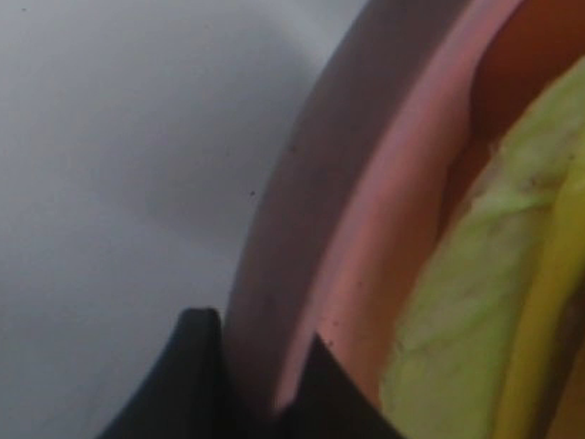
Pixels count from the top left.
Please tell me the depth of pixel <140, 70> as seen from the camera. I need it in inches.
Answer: 9.7in.
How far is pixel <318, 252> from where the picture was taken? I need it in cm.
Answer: 8.1cm.
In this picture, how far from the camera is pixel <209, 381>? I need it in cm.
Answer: 9.4cm.
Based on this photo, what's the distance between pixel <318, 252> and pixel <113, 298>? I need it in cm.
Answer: 20.4cm.
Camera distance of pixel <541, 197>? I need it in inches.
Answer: 4.5in.
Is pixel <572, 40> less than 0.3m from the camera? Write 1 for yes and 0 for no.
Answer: 1
